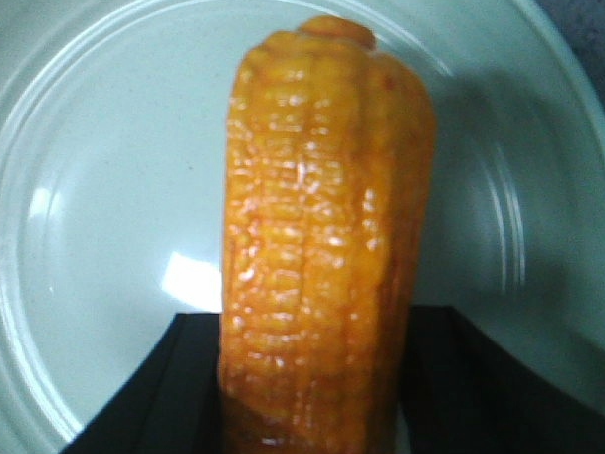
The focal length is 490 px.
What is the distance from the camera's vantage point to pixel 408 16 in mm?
131

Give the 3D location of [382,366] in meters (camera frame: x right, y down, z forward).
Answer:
(0.015, 0.027, 0.094)

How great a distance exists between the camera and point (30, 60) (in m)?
0.155

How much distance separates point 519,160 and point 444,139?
2.0cm

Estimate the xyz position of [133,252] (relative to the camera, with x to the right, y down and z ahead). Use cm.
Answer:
(-5.2, 0.8, 15.2)

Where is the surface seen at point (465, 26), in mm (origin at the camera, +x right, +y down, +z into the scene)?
(42, -52, 127)

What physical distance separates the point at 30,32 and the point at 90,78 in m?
0.025

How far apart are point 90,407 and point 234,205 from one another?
0.102 metres

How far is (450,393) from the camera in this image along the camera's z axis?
0.288ft

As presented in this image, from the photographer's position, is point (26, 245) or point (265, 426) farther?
point (26, 245)

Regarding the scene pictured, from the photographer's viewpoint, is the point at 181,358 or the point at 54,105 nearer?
the point at 181,358

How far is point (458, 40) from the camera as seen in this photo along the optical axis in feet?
0.423

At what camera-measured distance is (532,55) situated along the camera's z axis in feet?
0.403

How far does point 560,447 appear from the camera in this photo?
66 mm

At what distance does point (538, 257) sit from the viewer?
0.412ft

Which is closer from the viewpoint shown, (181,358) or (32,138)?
(181,358)

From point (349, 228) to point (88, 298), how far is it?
0.103 metres

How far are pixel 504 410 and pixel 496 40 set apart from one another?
0.301ft

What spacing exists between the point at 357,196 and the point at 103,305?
10.1 cm

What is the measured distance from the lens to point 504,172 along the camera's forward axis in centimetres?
12.9

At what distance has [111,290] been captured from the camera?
15.3cm
